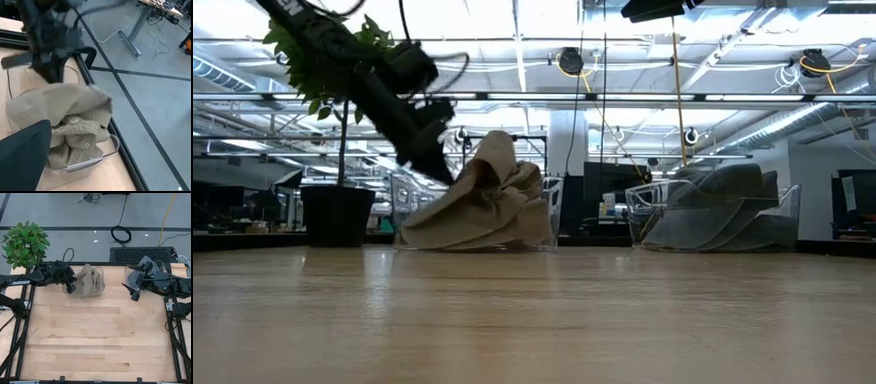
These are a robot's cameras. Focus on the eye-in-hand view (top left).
Operator: Say the depth of the crumpled beige hat at 67,120. Give it in centimeters. Just the number.
Robot: 36.3
Operator: Is point 150,154 or point 98,172 the nearer one?
Robot: point 98,172
Operator: Can you tell how far point 185,4 is from the camera, in centimeters? Just the number.
Robot: 519.8
Operator: Report the depth value at point 131,14. Give it in centimeters. Just the number.
Robot: 418.1
Operator: Give me the range from the camera to point 34,154. Give it in centimeters. Just the number.
Robot: 8.7
Operator: How far is point 157,118 from me, looking through this camera, in centimeters? Just the number.
Robot: 209.2
Operator: Camera-to-point 34,100 range, in centimeters? Just the number.
Robot: 33.9
